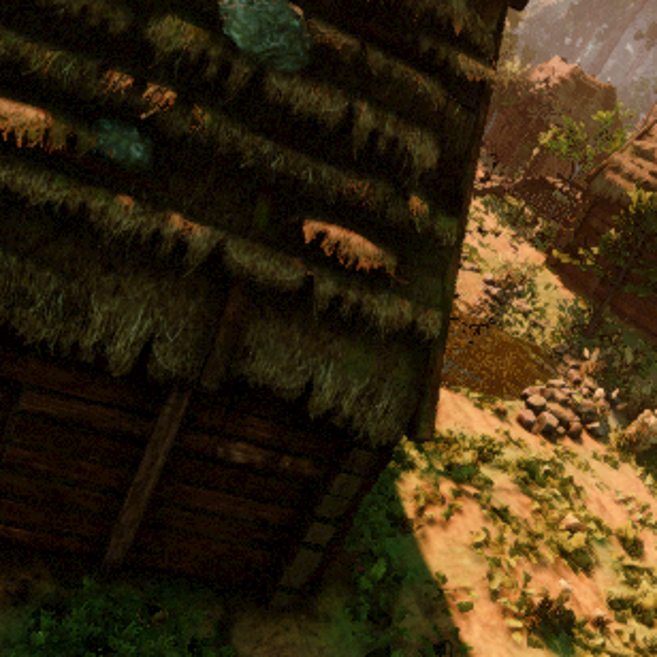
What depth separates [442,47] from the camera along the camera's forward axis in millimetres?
7690

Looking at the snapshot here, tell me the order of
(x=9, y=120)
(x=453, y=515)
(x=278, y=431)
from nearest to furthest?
(x=9, y=120) < (x=278, y=431) < (x=453, y=515)

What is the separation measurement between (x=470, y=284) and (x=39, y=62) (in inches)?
660

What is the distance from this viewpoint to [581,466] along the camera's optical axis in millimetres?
14457

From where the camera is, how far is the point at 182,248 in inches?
256

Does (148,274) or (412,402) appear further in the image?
(412,402)

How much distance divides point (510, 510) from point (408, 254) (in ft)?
20.3

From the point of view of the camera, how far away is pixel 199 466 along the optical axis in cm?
756

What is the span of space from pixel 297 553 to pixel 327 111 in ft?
15.8

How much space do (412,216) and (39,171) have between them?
348 centimetres

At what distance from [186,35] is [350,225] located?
237cm

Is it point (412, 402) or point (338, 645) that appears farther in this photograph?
point (338, 645)

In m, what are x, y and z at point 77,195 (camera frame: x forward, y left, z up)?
(6.10, 2.06, 1.13)

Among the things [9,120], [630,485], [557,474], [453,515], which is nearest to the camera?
[9,120]

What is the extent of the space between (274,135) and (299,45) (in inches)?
38.5

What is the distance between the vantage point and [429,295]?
711cm

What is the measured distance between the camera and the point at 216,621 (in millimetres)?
8021

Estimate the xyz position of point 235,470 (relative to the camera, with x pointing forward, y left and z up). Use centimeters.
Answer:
(763, 94, -153)

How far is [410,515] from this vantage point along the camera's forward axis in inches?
423

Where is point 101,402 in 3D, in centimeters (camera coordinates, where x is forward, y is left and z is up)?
(711, 217, -72)

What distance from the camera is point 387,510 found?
10.6 metres

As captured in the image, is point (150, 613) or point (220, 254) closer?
point (220, 254)

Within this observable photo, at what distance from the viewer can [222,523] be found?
26.3 ft
